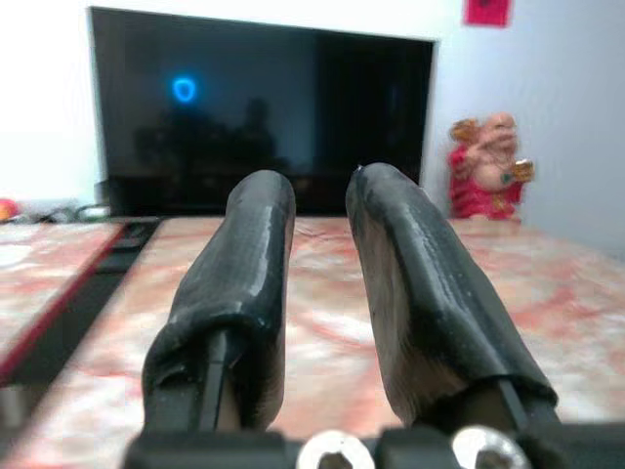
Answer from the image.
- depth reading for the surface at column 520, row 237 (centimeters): 90
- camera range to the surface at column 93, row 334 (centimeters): 42
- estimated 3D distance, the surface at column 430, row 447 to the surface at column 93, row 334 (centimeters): 45
